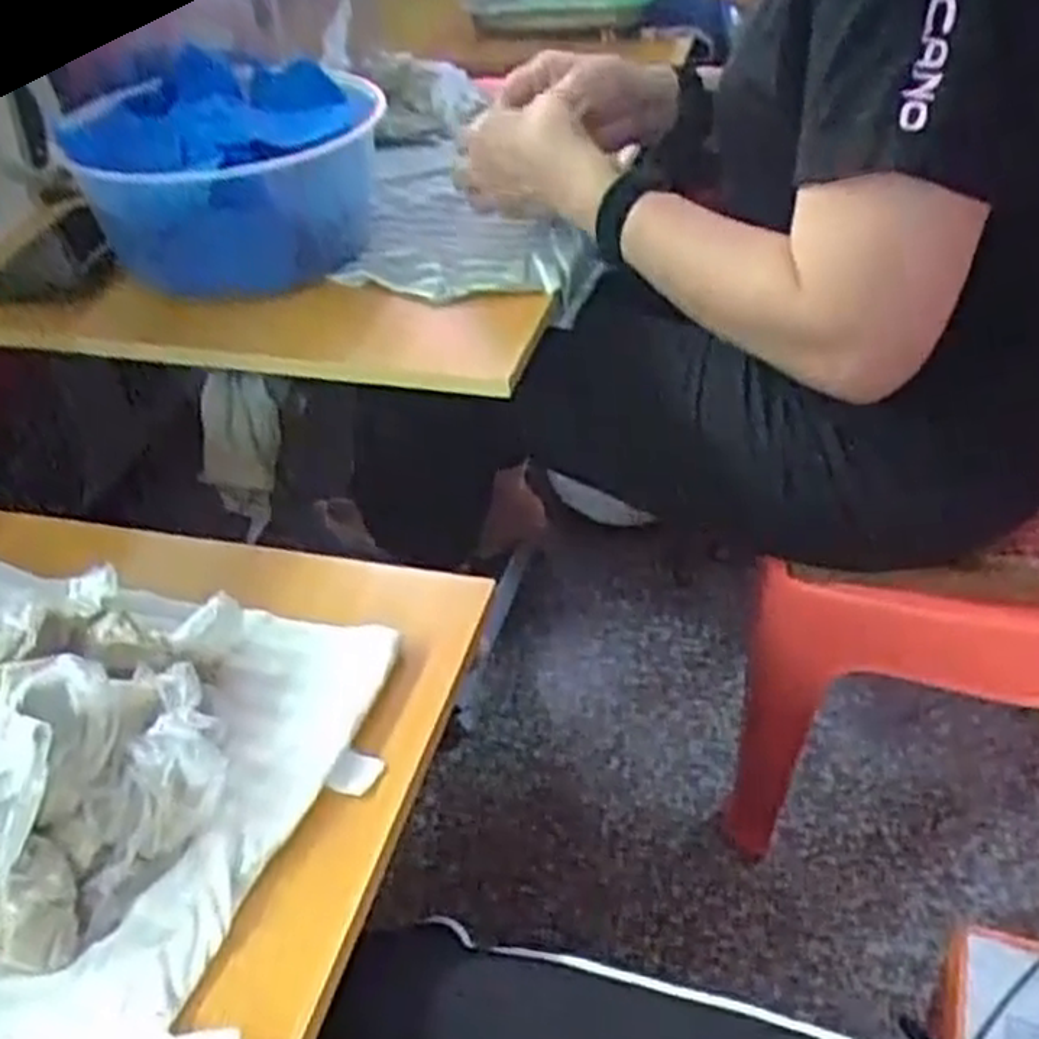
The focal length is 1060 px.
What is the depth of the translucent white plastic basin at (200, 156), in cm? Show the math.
Endpoints: (53, 142), (374, 142)
Real size ≈ 23.6 cm
Apparent size = 374 − 53 = 321 px
Distance from the camera = focal length × real size / apparent size = 1060 × 23.6 / 321 = 77.9 cm
